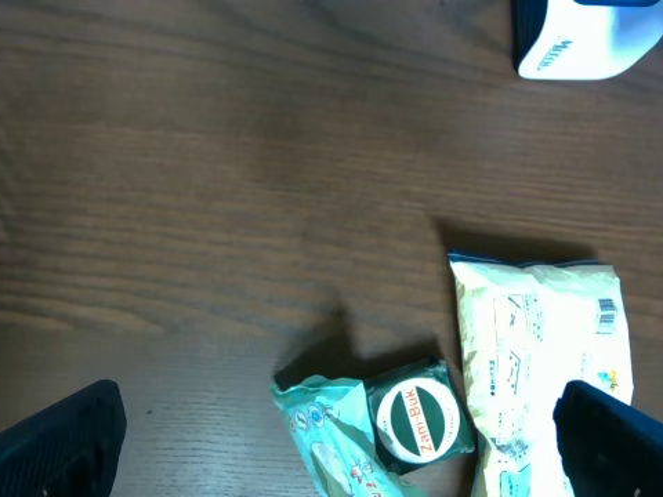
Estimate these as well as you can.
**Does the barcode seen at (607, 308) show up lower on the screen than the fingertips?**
No.

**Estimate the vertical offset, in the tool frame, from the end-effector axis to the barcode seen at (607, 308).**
Down by 9.2cm.

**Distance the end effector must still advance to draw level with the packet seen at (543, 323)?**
Around 15.7cm.

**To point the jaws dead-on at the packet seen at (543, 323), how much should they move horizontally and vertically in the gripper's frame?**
Right by 12.8cm; down by 9.0cm.

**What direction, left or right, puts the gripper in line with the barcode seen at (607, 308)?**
Right.

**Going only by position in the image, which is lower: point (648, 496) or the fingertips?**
Point (648, 496).

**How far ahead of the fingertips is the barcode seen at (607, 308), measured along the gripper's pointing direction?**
Around 17.6cm.

